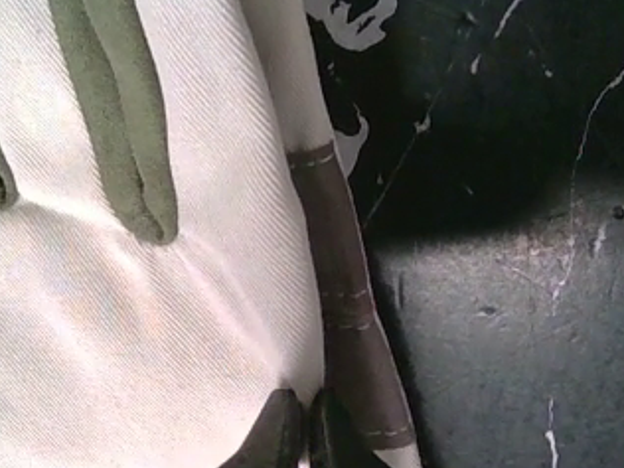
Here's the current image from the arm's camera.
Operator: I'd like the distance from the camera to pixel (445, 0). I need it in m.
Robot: It's roughly 0.141 metres from the lens.
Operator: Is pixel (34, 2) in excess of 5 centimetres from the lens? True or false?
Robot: True
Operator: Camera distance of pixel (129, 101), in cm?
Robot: I'd estimate 13.0 centimetres.
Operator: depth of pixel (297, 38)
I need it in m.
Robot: I'd estimate 0.137 metres.
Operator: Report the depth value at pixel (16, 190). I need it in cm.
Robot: I'd say 14.6 centimetres.
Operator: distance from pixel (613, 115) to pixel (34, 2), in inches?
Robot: Around 4.0 inches.
